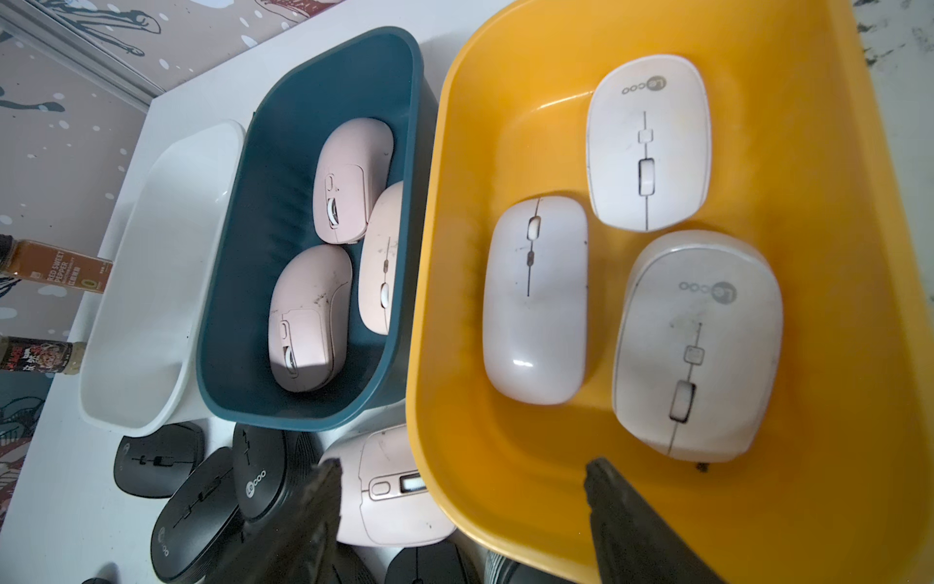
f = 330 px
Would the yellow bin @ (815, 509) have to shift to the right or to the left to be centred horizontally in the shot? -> Left
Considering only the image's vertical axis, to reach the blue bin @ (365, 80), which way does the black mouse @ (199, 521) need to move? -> Up
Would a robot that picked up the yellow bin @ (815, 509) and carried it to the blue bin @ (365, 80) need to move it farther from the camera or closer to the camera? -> Farther
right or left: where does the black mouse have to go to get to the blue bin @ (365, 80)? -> Right
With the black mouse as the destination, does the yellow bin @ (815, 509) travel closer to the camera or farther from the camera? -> Farther
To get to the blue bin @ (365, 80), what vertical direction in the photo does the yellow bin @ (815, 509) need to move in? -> Up
